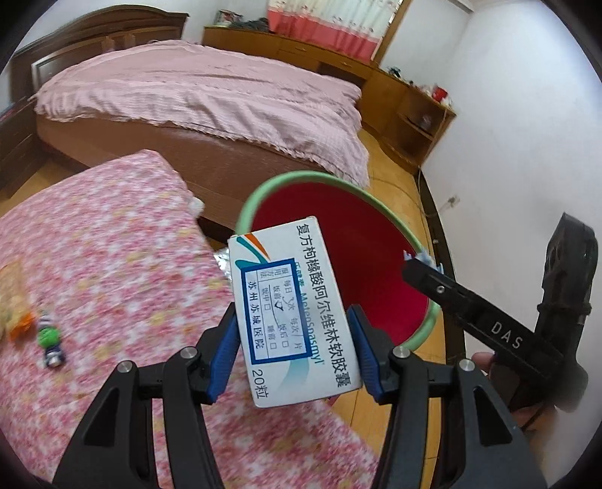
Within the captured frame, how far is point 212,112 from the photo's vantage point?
1.857 ft

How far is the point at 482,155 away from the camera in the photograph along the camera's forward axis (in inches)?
42.39

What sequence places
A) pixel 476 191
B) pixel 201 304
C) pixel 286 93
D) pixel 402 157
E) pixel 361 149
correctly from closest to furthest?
pixel 201 304 < pixel 361 149 < pixel 286 93 < pixel 476 191 < pixel 402 157

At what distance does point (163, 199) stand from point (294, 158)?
1.361 ft

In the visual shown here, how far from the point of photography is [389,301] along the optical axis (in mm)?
316

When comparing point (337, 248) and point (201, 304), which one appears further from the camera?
point (337, 248)

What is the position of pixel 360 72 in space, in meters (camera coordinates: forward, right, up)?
(2.038, 0.719, 2.037)

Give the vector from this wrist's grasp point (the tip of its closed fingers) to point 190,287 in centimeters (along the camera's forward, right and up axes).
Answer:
(5.0, -9.1, 0.1)

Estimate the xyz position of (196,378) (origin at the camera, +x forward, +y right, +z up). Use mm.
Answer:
(66, -36, -46)

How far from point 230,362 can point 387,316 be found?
0.270 meters

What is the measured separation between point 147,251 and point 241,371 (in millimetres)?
140

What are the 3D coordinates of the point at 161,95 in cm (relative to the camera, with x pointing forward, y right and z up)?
(57.2, -48.2, 53.9)

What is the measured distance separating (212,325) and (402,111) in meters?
2.575

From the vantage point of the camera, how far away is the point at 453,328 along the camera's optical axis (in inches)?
36.68

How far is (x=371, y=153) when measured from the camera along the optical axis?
201.3cm

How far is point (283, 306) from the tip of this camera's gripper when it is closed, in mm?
31

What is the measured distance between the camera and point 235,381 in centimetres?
14.8

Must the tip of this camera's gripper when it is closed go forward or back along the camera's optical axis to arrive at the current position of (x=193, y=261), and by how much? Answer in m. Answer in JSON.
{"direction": "forward", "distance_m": 0.066}

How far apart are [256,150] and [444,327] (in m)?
1.188

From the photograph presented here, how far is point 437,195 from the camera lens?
1.540 metres

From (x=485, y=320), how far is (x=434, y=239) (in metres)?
1.582

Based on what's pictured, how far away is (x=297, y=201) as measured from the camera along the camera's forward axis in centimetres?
29.7

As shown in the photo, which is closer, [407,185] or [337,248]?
[337,248]

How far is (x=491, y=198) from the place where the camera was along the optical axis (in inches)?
37.12

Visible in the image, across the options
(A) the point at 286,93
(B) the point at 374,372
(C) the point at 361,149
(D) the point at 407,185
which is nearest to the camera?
(B) the point at 374,372

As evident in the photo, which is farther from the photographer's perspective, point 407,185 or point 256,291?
point 407,185

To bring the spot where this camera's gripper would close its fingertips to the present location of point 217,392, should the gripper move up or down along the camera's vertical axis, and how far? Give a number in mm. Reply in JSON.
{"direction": "down", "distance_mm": 17}
